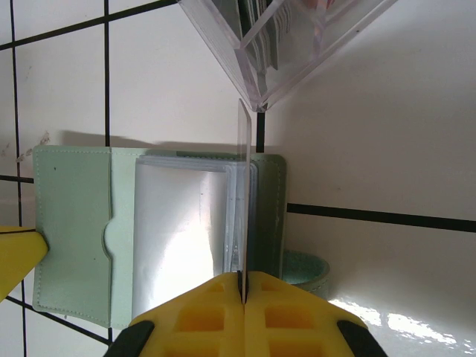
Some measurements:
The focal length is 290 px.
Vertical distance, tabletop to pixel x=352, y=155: 0.0 cm.
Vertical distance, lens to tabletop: 12.3 cm.
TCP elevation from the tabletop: 4.1 cm.
